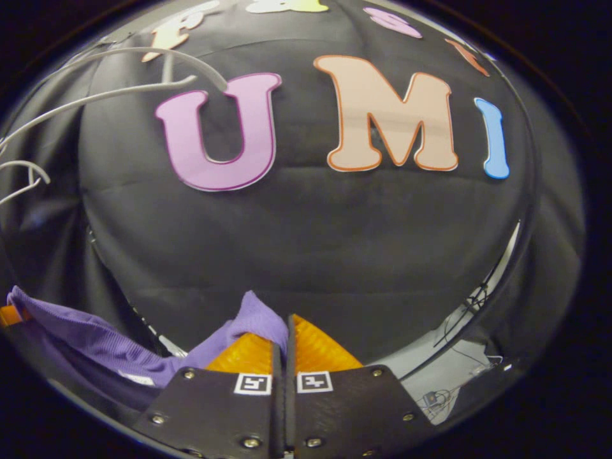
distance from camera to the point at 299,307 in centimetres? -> It's 51.7 centimetres away.
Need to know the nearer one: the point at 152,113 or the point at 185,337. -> The point at 152,113 is in front.
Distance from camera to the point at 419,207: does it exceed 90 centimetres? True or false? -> false
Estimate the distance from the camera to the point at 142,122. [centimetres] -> That's 30.9 centimetres.
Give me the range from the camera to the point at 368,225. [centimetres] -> That's 43.5 centimetres.
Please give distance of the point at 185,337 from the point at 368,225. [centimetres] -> 77.3 centimetres
